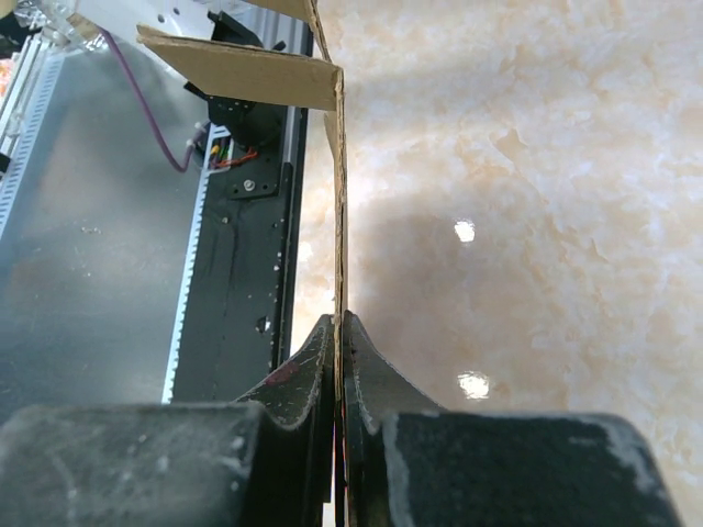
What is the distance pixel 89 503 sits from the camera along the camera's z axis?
3.0 cm

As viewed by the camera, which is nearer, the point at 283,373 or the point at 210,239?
the point at 283,373

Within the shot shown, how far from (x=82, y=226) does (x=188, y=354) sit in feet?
0.922

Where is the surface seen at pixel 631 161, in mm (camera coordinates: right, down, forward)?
(279, -105, 425)

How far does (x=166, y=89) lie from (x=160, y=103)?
0.090ft

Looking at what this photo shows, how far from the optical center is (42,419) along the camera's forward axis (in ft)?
0.113

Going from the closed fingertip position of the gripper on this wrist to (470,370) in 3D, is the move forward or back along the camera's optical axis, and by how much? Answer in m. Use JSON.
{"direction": "forward", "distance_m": 0.249}

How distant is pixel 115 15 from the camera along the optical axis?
384 millimetres

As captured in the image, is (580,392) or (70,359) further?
(70,359)

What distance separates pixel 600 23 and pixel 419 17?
8.70 inches

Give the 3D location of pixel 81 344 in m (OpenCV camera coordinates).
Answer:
(-0.335, 0.096, 0.530)

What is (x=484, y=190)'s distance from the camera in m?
0.458

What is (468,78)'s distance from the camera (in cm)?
51.7

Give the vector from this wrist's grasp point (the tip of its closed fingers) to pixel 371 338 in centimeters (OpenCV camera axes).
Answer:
(2.4, 5.2, 28.6)

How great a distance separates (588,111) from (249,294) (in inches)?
16.55

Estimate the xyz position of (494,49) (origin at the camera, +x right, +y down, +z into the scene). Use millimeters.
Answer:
(175, -265, 521)

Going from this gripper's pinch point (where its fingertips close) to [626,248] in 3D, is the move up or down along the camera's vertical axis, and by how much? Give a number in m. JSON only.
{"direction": "up", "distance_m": 0.037}

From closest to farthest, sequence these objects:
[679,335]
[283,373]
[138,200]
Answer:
[283,373]
[679,335]
[138,200]

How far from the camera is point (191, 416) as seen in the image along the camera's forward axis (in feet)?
0.112

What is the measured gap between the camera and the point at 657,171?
414 mm

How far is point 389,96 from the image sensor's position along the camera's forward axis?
541 mm

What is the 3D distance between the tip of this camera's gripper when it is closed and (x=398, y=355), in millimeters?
285

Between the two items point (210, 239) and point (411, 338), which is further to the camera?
point (210, 239)

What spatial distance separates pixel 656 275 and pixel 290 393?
0.414m

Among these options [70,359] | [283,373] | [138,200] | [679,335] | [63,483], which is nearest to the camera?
[63,483]

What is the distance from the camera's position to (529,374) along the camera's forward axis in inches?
15.04

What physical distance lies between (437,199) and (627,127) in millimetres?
205
